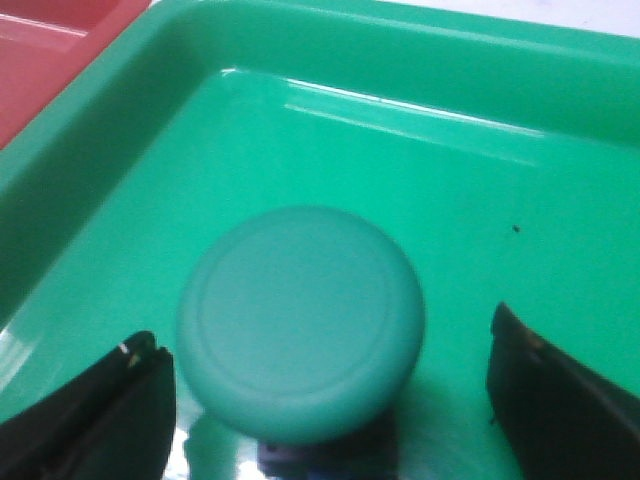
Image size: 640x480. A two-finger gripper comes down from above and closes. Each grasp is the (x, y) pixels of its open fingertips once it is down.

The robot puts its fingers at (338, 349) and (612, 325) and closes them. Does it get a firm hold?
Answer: No

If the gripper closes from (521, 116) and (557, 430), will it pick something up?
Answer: No

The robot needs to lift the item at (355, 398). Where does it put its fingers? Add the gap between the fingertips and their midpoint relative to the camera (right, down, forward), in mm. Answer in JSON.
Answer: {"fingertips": [[156, 414], [459, 327]], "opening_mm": 62, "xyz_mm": [-1, 28, 98]}

